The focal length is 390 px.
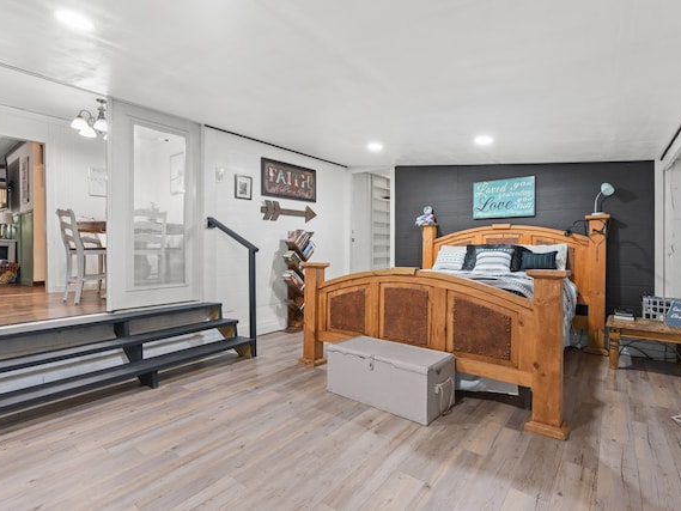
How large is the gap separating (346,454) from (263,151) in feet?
11.1

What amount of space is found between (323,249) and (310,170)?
1065mm

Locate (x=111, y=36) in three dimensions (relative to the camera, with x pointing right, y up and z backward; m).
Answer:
(-1.22, 1.17, -2.12)

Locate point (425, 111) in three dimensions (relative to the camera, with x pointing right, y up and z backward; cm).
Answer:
(68, 114, -308)

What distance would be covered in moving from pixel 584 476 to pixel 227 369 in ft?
8.36

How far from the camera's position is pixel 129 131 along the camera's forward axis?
3.23m

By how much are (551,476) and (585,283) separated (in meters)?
2.98

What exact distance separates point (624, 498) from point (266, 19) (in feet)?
8.71

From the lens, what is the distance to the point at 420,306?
8.95 feet

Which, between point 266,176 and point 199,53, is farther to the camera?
point 266,176

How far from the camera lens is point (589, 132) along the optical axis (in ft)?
10.9

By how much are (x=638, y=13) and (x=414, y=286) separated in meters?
1.86

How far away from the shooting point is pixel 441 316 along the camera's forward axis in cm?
262

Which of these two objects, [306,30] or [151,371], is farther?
[151,371]

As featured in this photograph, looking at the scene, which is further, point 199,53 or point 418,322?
point 418,322

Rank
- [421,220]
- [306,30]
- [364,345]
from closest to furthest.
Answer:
[306,30]
[364,345]
[421,220]

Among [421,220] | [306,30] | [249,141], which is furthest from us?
[421,220]

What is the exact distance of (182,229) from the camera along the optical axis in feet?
12.1

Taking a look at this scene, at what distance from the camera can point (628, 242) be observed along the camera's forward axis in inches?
161

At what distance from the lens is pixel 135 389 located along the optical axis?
2.81 meters

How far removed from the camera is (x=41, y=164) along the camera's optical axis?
5.10 meters

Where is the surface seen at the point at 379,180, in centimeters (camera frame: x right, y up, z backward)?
(68, 129, -664)

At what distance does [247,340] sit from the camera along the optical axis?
11.6 ft
